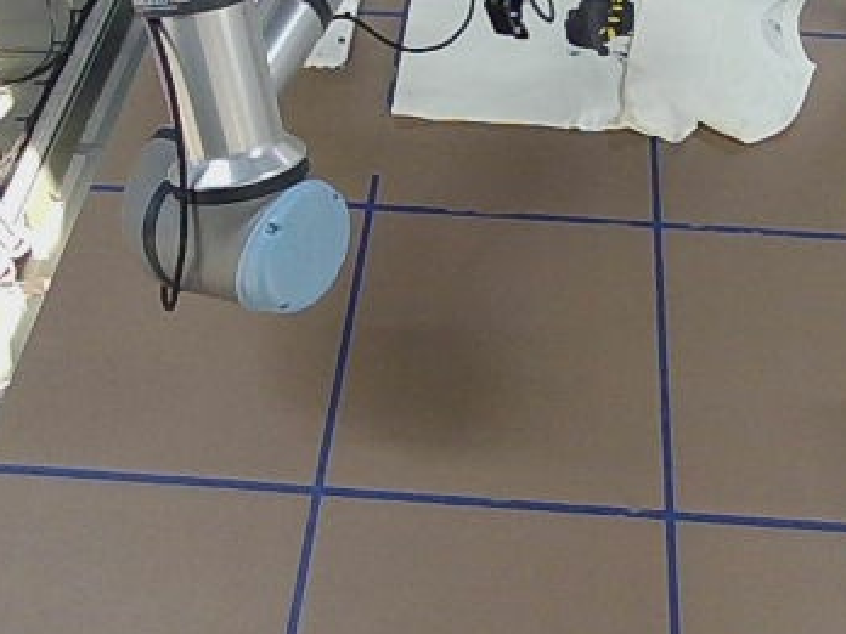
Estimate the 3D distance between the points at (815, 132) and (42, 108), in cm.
191.6
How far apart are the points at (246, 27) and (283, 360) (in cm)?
52.9
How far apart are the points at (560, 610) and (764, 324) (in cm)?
44.4
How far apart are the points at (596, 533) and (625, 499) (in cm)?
5.2
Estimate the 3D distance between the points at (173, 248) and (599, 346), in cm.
55.7
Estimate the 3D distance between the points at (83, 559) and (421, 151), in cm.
67.3
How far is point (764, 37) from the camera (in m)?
1.444
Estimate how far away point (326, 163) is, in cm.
129.4
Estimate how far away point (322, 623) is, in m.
0.940
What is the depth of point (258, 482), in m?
1.025
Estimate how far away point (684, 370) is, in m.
1.110
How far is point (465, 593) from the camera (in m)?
0.956
